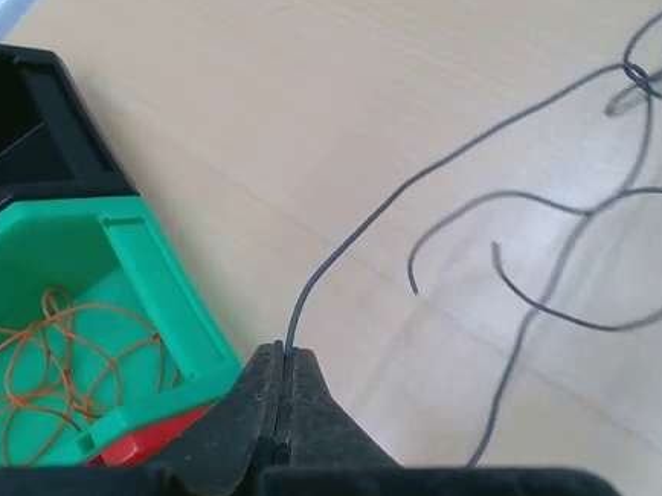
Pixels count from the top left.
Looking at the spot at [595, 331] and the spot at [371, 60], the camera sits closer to the spot at [595, 331].
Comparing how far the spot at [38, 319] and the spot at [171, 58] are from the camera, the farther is the spot at [171, 58].
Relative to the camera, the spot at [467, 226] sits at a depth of 0.30 m.
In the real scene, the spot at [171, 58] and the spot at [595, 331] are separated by 0.29 m, point to point.
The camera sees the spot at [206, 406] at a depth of 0.24 m.
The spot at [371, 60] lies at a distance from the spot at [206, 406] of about 0.21 m.
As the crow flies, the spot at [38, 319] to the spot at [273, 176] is 0.15 m.
